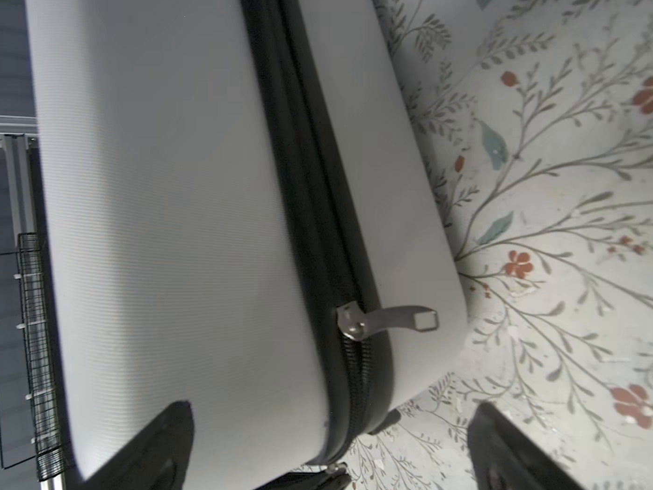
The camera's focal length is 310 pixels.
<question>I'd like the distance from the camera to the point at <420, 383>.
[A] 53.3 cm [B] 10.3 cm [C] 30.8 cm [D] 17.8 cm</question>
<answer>[D] 17.8 cm</answer>
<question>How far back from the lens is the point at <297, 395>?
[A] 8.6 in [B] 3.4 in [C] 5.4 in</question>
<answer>[C] 5.4 in</answer>
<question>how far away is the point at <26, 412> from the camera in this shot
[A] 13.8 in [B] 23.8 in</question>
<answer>[B] 23.8 in</answer>
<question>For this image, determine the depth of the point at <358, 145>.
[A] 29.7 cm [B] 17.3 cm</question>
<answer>[B] 17.3 cm</answer>
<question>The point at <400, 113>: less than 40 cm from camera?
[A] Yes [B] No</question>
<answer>[A] Yes</answer>
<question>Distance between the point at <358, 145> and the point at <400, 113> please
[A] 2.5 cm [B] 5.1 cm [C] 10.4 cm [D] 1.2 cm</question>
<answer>[B] 5.1 cm</answer>
